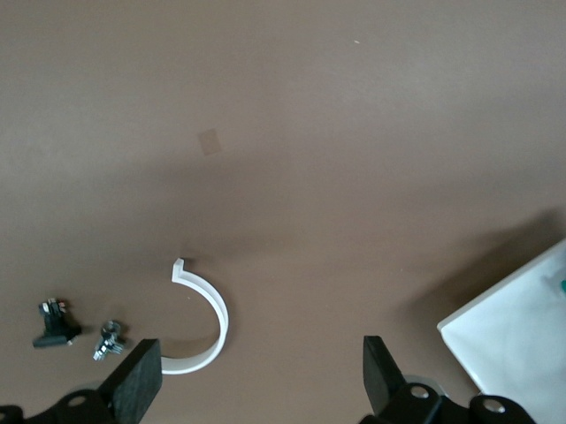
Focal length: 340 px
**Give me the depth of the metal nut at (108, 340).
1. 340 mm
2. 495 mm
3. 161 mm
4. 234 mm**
2. 495 mm

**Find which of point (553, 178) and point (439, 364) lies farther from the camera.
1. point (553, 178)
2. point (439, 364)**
2. point (439, 364)

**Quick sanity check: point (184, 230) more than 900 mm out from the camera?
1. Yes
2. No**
2. No

